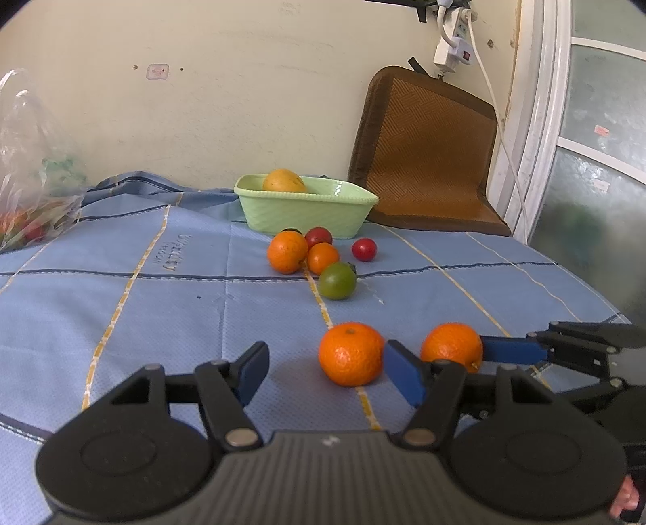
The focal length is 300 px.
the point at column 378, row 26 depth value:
16 in.
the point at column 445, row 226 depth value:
20 in.
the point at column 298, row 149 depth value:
19 in.
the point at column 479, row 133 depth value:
22 in.
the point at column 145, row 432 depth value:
2 in.
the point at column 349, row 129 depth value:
19 in.
